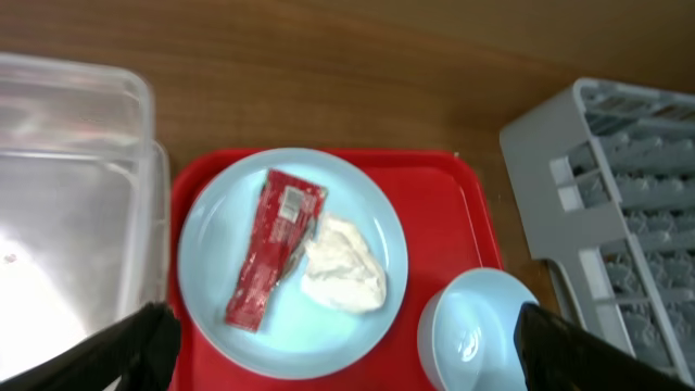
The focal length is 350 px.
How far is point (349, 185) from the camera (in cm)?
32.2
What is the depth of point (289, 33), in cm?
38.0
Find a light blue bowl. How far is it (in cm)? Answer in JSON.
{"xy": [469, 358], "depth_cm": 31.5}
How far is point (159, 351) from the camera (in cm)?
8.6
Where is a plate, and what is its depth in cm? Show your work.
Position in the image: (312, 338)
Edges: (178, 263), (406, 263)
Size in the image = 406 - 178 = 228 px
True size: about 18.3 cm
Distance from the camera = focal length * true size / size in the image = 350 * 18.3 / 228 = 28.1 cm
